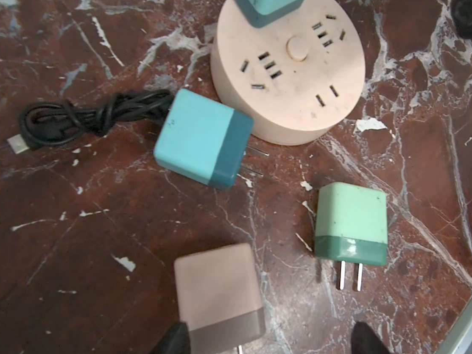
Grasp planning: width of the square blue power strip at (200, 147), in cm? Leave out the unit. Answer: 4.4
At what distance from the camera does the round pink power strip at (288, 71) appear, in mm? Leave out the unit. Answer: 175
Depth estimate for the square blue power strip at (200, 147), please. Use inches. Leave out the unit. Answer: 6.0
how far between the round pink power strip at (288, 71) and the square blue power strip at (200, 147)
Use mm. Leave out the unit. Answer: 70
